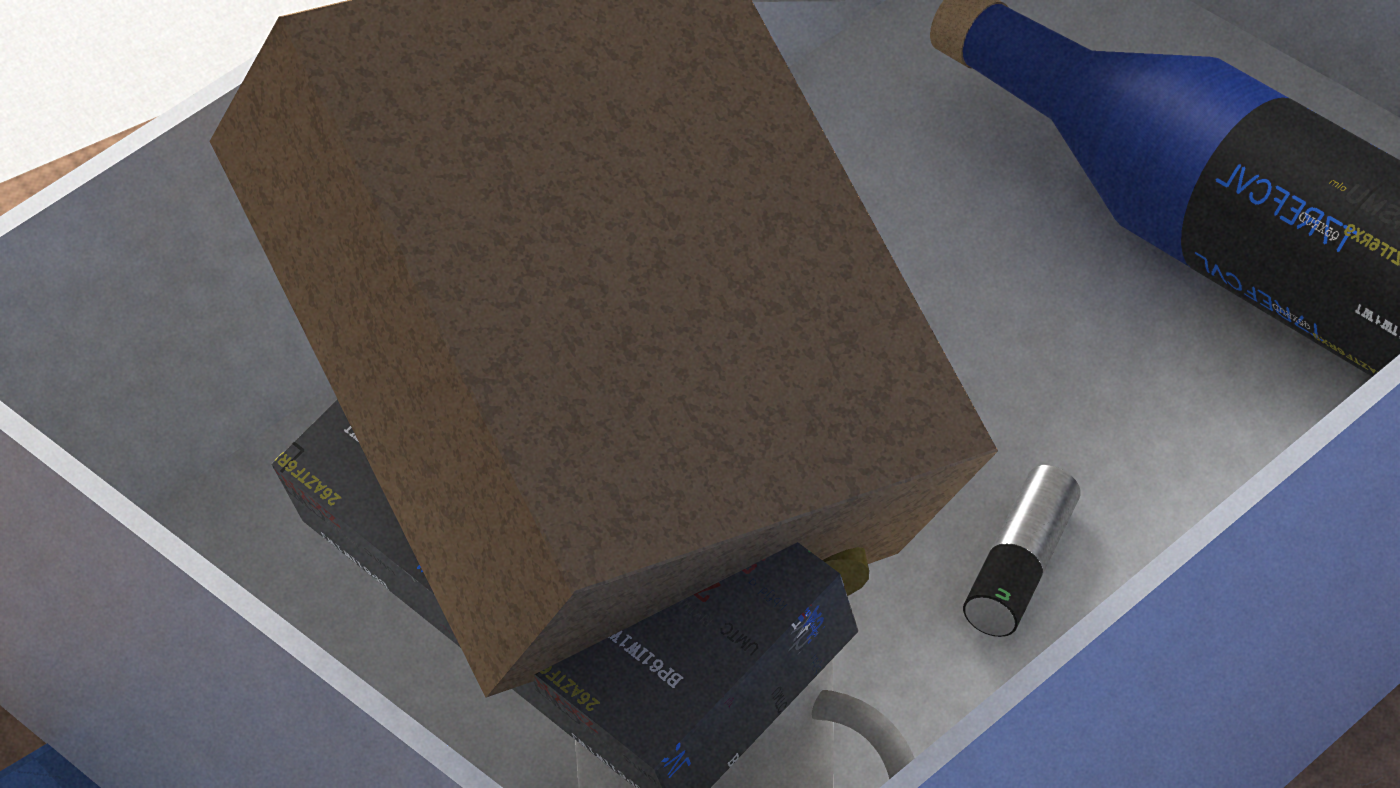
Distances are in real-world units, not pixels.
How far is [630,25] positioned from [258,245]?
0.764 feet

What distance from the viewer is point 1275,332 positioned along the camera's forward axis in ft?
5.179

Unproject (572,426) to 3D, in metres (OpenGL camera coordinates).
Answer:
(-0.039, -0.010, -1.240)

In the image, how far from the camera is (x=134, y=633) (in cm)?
133.6

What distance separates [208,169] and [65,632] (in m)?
0.182

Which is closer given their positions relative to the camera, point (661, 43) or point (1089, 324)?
point (661, 43)

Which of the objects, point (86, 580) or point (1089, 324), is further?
point (1089, 324)

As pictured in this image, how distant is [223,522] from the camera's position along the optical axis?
4.996 feet

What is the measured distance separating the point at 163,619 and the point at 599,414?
170mm

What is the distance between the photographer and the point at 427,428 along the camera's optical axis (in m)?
1.260

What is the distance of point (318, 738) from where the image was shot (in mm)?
1272

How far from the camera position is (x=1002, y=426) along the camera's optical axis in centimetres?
154.7

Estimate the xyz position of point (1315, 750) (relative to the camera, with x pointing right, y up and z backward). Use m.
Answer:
(0.216, -0.125, -1.427)

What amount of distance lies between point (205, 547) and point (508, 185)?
0.974ft

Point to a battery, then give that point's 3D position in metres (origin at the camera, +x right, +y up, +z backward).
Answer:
(1021, 551), at (0.116, -0.057, -1.473)

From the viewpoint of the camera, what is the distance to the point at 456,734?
144.6 centimetres

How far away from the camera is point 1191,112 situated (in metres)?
1.560

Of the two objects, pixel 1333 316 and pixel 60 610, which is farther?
pixel 1333 316
